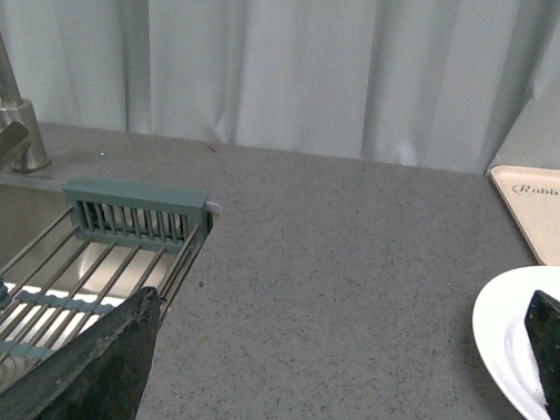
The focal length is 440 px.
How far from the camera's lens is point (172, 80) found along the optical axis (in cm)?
68.7

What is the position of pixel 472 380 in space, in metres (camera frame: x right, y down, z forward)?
(0.163, 0.144, 0.361)

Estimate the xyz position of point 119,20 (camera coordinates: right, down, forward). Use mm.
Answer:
(-235, -277, 660)

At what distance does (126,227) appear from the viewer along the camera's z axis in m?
0.58

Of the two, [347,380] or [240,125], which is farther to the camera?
[240,125]

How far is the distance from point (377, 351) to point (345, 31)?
433 mm

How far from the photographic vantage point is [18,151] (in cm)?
60.6

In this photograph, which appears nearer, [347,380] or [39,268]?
[347,380]

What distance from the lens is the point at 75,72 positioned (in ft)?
2.33

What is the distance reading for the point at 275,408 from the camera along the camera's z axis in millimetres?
335

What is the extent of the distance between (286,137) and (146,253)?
0.29 meters

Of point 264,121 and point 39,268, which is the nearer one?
point 39,268

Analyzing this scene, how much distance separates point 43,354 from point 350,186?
0.43 metres

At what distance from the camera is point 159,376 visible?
1.174ft

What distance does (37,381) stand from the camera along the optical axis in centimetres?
7.0

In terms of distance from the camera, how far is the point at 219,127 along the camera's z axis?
2.403 feet

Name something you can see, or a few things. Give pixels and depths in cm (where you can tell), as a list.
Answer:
- plate (504, 331): 38.6 cm
- green-edged wire rack (133, 214)

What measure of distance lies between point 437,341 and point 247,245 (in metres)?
0.23
